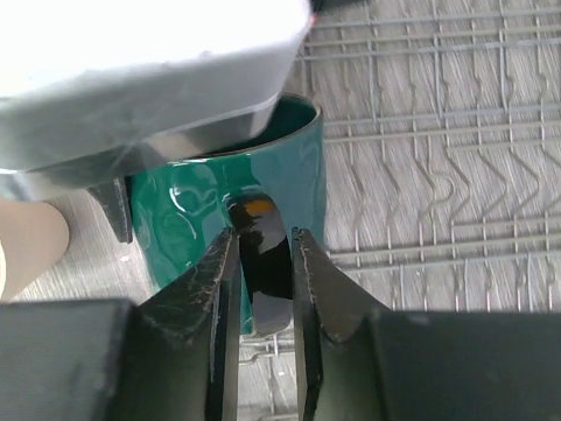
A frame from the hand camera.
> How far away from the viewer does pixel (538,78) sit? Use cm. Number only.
40.0
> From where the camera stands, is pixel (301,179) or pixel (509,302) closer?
pixel (301,179)
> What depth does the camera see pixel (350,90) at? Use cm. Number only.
39.5
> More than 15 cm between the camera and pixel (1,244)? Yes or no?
Yes
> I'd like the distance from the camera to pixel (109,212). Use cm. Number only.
18.1
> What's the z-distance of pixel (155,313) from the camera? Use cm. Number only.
7.9
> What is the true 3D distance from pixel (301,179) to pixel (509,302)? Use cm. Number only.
33.2
